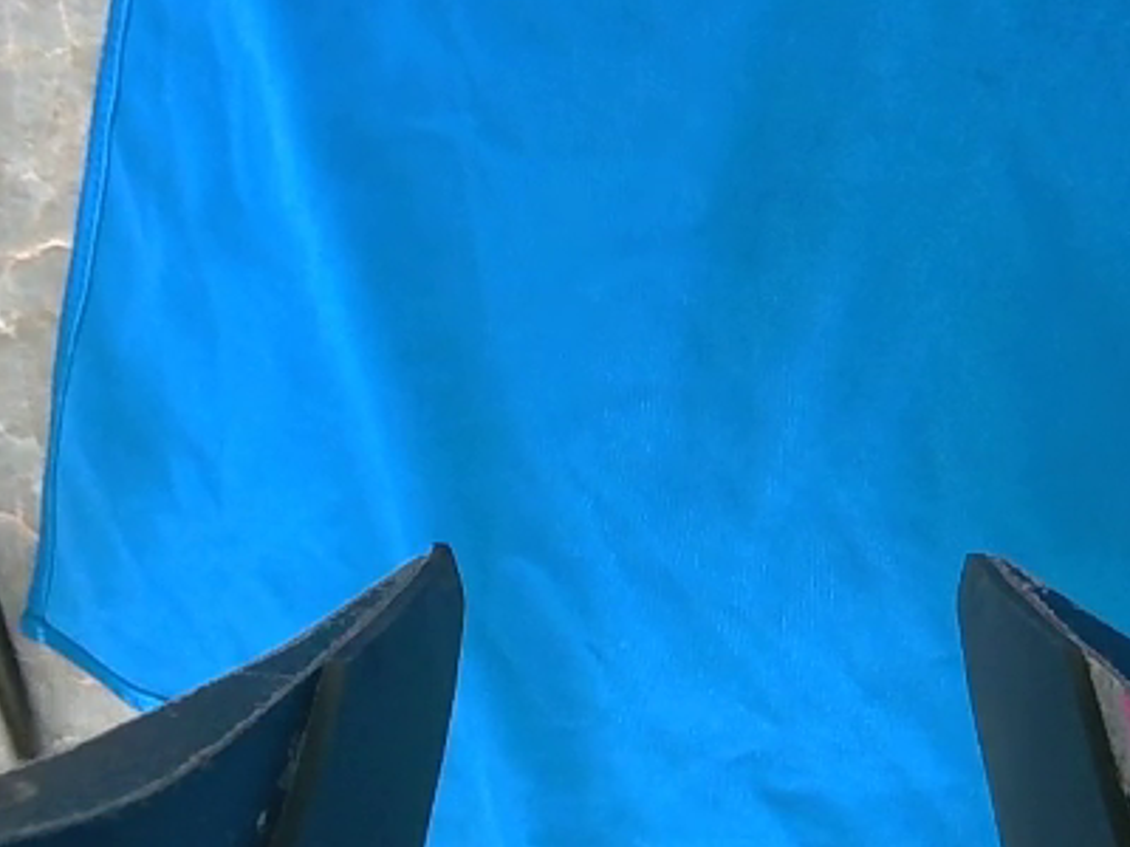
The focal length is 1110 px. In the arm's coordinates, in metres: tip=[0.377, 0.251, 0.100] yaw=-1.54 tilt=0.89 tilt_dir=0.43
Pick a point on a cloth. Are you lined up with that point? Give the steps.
Cloth: at (724, 190)
Going straight down, the gripper lands at: (893, 507)
Offset right in the image ≈ -0.037 m
Offset up in the image ≈ 0.065 m
Image right, in the arm's axes = (cos(yaw), sin(yaw)) = (cos(-1.54), sin(-1.54)) = (0.031, -1.000)
Image up, in the arm's axes = (-sin(yaw), cos(yaw)) = (1.000, 0.031)
Move = offset right × image right + offset up × image up = -0.037 × (0.031, -1.000) + 0.065 × (1.000, 0.031) = (0.064, 0.039) m
Goal = tip + move = (0.377, 0.251) + (0.064, 0.039) = (0.441, 0.290) m
Length of the move = √(0.064² + 0.039²) = 0.075 m
Lined up (within 0.02 m)? 0.075 ≥ 0.02, so no
